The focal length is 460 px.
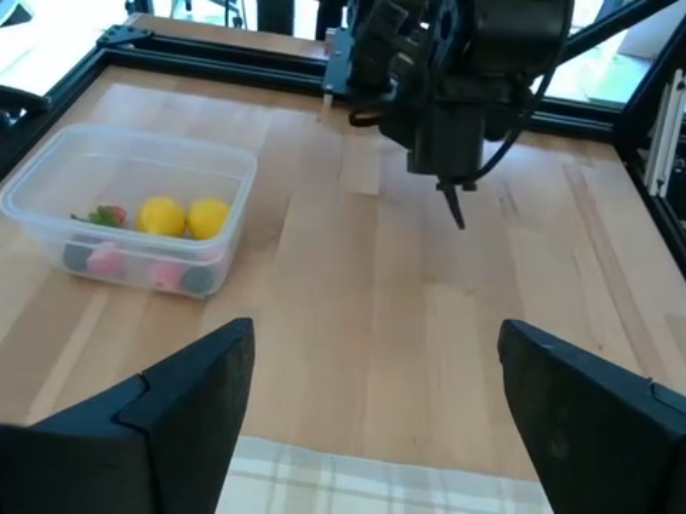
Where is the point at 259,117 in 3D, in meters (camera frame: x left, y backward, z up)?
(0.106, -0.584, 0.177)

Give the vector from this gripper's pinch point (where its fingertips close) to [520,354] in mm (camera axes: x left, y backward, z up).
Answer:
(-30, 16, 1)

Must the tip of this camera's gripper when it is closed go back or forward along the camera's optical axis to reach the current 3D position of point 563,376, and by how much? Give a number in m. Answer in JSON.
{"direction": "back", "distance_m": 0.030}

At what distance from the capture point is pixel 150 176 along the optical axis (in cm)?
42.7

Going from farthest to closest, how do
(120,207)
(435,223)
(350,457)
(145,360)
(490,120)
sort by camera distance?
(435,223) → (120,207) → (490,120) → (145,360) → (350,457)

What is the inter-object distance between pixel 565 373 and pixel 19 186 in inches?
15.15

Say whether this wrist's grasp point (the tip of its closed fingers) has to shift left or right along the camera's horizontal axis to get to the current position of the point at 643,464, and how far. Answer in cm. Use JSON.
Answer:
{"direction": "right", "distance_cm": 3.4}

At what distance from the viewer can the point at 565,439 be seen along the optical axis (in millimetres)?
79

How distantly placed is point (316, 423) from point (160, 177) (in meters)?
0.263

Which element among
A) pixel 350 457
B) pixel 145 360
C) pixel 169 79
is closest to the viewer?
pixel 350 457

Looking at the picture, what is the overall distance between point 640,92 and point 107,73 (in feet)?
2.313

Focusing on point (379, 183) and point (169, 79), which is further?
point (169, 79)

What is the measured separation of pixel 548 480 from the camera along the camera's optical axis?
8.3 centimetres

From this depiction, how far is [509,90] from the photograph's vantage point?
1.190 feet

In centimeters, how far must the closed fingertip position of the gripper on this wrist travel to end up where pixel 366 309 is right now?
30.1

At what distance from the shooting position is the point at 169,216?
39.8 cm

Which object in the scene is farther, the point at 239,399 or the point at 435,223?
the point at 435,223

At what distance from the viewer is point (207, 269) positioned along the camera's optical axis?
1.165 ft

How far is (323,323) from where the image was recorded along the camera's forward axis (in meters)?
0.393

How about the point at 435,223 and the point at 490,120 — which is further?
the point at 435,223

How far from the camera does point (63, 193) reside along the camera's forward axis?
0.394m

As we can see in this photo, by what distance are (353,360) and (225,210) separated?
0.173m

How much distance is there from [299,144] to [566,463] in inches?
20.37

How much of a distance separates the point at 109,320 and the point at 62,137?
15.9cm

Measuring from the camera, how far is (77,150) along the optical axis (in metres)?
0.398

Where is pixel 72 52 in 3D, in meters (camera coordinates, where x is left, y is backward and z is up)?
(1.292, -2.149, 0.978)

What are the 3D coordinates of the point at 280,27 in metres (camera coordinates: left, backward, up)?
(0.121, -0.891, 0.443)
